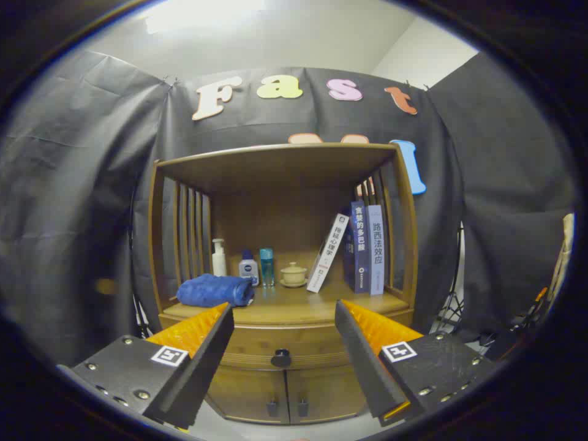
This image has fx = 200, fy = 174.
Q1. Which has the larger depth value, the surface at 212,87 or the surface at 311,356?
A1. surface at 212,87

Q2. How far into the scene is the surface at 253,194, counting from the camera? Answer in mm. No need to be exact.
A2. 722

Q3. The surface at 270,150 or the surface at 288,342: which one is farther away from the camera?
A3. surface at 270,150

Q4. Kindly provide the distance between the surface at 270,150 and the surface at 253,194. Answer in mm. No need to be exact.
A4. 358

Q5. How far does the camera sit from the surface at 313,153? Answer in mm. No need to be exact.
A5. 408

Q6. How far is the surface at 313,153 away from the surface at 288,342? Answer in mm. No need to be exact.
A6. 438

